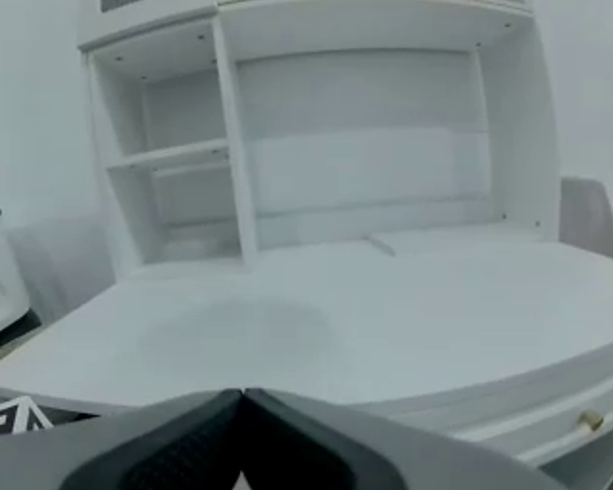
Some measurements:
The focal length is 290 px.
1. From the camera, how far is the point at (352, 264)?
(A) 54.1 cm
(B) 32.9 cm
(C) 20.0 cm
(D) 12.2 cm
(A)
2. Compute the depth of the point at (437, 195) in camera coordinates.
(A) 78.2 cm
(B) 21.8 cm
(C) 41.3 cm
(A)
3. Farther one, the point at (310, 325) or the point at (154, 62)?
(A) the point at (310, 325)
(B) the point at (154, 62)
(B)
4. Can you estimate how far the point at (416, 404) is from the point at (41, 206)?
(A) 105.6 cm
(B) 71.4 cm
(A)
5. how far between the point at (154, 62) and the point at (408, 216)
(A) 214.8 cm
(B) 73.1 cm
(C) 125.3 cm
(B)
